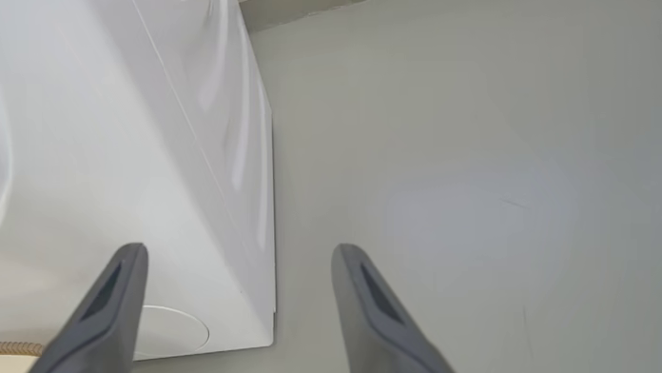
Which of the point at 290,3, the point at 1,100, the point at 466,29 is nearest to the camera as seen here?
the point at 1,100

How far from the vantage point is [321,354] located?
0.473 m

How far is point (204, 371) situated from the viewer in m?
0.479

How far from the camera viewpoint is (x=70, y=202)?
294mm

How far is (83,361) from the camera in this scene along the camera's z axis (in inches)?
2.58

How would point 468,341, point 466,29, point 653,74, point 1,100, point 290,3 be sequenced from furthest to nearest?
point 290,3, point 466,29, point 653,74, point 468,341, point 1,100

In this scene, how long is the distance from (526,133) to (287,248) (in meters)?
0.321

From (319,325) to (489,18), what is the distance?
0.584 meters

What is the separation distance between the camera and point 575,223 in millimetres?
530

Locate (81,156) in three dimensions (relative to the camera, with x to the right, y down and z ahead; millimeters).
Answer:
(-155, -19, 268)

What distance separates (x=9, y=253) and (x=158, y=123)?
186mm

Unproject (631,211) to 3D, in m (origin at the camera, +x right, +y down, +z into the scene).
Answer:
(0.292, 0.025, 0.527)

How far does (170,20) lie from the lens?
316 millimetres

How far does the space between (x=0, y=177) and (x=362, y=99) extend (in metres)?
0.545

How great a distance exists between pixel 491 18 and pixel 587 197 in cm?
38.4

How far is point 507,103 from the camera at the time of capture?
66.9 centimetres

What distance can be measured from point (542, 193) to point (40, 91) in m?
0.510

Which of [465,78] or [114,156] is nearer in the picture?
[114,156]

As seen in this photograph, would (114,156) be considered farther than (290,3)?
No

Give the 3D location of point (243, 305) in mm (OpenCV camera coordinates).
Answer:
(-75, 105, 405)

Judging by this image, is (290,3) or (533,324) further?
(290,3)

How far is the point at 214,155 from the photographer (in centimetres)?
36.8

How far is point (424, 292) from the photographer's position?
0.504 meters
